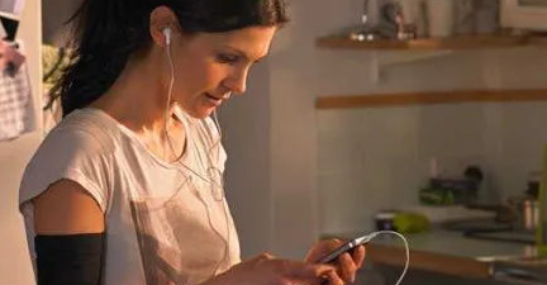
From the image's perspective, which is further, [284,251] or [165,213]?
[284,251]

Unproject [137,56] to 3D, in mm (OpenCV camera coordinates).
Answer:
(-177, -112, 2505)

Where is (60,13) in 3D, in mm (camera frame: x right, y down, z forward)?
(-598, -362, 5416)

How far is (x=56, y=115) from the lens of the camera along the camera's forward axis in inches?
170

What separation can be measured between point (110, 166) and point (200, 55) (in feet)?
0.61

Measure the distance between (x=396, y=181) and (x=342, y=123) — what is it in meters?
0.22

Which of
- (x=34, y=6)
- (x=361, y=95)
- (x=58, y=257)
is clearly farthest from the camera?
(x=361, y=95)

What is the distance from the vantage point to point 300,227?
459 cm

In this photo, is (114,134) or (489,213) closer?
(114,134)

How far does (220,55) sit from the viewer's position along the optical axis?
2485 millimetres

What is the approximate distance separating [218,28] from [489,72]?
2.52 metres

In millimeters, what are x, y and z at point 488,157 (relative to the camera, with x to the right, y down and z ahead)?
(549, 39, 4945)

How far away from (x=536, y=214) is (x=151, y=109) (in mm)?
2234

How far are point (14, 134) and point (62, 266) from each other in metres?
1.63

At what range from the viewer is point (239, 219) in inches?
184

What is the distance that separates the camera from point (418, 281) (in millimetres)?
4337

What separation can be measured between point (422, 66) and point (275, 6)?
230cm

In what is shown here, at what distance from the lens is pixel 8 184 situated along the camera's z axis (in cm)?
395

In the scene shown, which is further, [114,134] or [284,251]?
[284,251]

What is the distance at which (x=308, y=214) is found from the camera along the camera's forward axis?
15.1ft

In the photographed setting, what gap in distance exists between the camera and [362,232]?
4.71 metres

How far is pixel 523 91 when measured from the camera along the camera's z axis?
493cm

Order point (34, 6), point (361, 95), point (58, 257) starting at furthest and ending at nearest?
point (361, 95) → point (34, 6) → point (58, 257)
